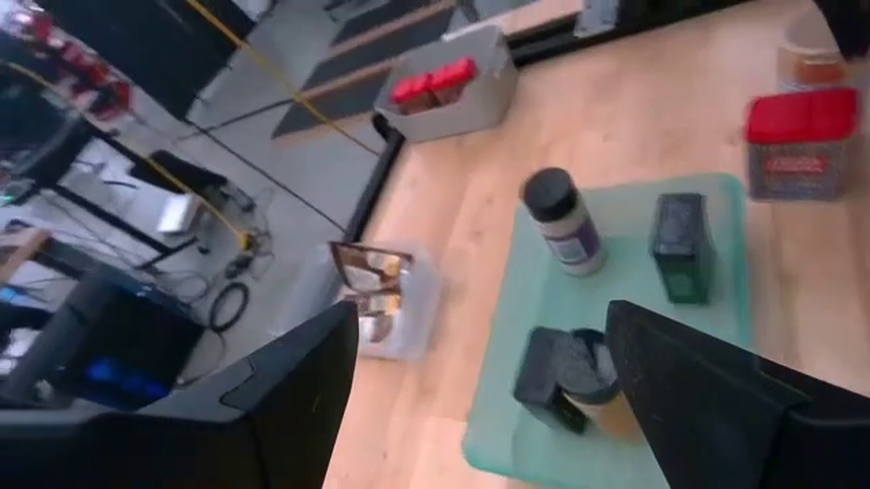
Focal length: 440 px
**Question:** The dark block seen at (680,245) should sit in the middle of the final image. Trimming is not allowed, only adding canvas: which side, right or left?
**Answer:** Right.

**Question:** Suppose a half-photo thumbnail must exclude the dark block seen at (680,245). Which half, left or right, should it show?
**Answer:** Left.

